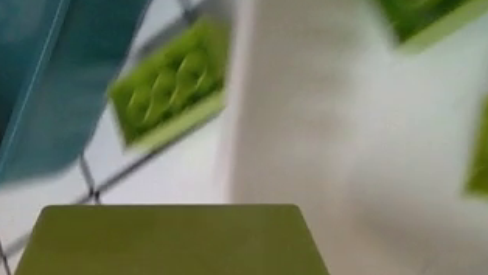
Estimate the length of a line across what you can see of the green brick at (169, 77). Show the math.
Actual span ≈ 3.6 cm
Endpoints: (152, 53), (201, 121)
Span in the image = sqrt((201 - 152)^2 + (121 - 53)^2) = 84 px
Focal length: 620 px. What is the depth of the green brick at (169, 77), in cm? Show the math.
Depth = focal length * actual span / span in the image = 620 * 3.6 / 84 = 26.6 cm
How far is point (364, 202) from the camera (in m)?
0.228
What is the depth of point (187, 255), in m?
0.069
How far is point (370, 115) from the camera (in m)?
0.225
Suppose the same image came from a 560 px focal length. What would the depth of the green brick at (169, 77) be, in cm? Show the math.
Depth = focal length * actual span / span in the image = 560 * 3.6 / 84 = 24.0 cm
